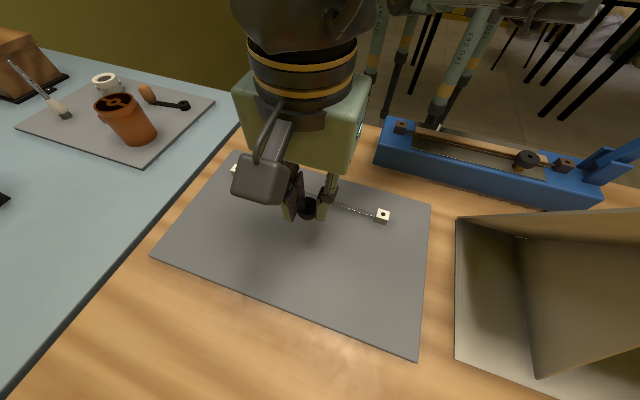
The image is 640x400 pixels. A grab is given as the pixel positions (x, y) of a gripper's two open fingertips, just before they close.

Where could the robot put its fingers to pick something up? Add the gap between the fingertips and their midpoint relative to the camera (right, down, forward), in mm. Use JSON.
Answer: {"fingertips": [[100, 128], [149, 108]], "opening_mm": 81, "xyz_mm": [-340, -143, 396]}

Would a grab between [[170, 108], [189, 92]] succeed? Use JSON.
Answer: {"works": false, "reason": "slips"}

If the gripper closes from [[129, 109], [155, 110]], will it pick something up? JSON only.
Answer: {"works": false, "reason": "misses"}

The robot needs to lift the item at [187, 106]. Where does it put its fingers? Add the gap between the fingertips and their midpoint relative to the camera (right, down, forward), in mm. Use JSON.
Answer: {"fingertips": [[142, 109], [164, 93]], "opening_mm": 64, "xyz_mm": [-354, -211, 480]}

